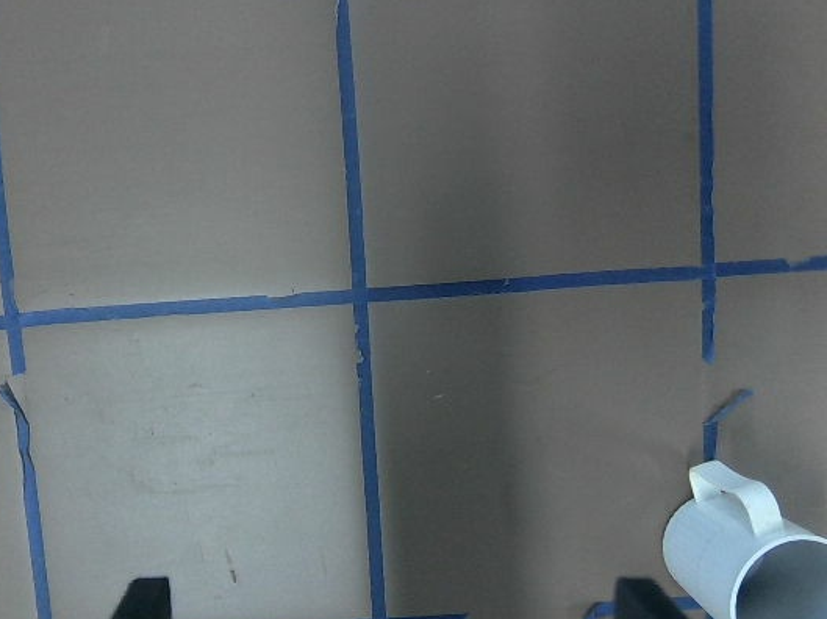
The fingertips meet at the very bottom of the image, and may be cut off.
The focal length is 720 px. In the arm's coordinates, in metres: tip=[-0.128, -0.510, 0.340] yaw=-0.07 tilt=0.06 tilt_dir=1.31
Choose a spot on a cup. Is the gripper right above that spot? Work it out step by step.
Cup: at (741, 560)
Spot straight below the gripper: (347, 390)
Offset right in the picture ≈ 0.228 m
Offset up in the picture ≈ -0.097 m
Picture right, in the arm's axes = (cos(yaw), sin(yaw)) = (cos(-0.07), sin(-0.07)) = (0.998, -0.070)
Picture up, in the arm's axes = (-sin(yaw), cos(yaw)) = (0.070, 0.998)
Move = offset right * picture right + offset up * picture up = 0.228 * (0.998, -0.070) + (-0.097) * (0.070, 0.998) = (0.221, -0.113) m
Target = tip + move = (-0.128, -0.510) + (0.221, -0.113) = (0.093, -0.623) m
Length of the move = sqrt(0.221^2 + (-0.113)^2) = 0.248 m
Lined up (within 0.02 m)? 0.248 >= 0.02, so no
